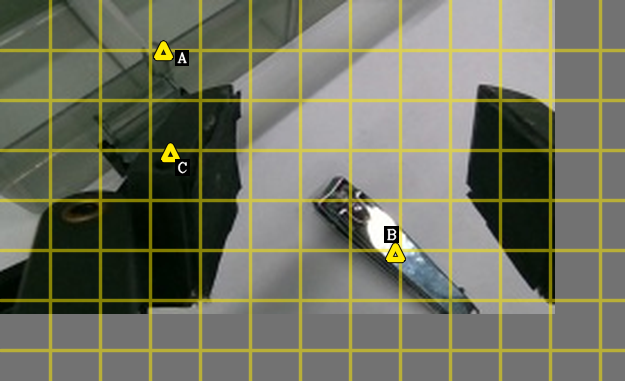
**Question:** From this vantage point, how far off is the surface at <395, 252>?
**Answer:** 14.0 centimeters.

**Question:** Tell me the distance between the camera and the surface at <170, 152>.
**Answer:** 7.7 centimeters.

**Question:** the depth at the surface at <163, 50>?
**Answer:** 12.2 centimeters.

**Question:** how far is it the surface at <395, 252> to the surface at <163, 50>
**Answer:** 8.5 centimeters.

